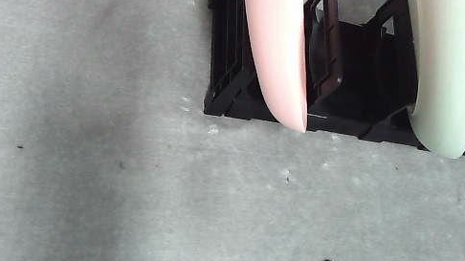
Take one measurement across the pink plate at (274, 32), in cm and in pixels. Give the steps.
Real span ≈ 3.2 cm
Edge pixels: (250, 38), (304, 35)
Span in the image = √((304 - 250)² + (38 - 35)²) = 54 px
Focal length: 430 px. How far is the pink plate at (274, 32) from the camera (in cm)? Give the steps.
Distance from the camera = focal length × real span / span in the image = 430 × 3.2 / 54 = 25.5 cm
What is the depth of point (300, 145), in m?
0.39
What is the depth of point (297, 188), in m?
0.38
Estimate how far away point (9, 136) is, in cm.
31.4
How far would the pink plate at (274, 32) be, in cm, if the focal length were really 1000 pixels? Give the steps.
Distance from the camera = focal length × real span / span in the image = 1000 × 3.2 / 54 = 59.3 cm
